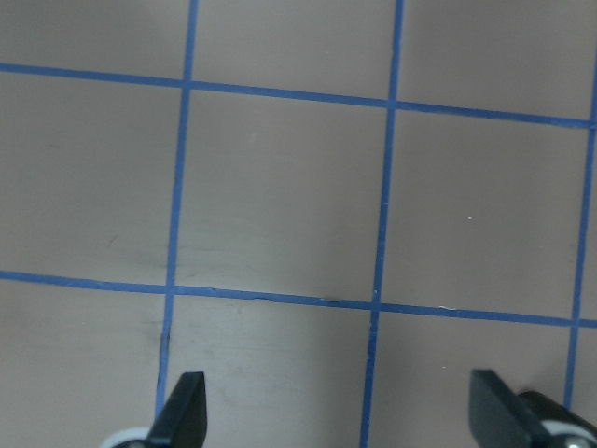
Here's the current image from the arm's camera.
measured distance the point at (62, 292) to the point at (215, 18) (centimetres) = 36.4
the point at (326, 403) z-depth (centimetres) = 50.5
direct distance the point at (584, 297)–the point at (374, 207) (centimetres) = 27.4
point-to-point distance the point at (389, 281)–the point at (178, 210) (centimetres) = 26.0
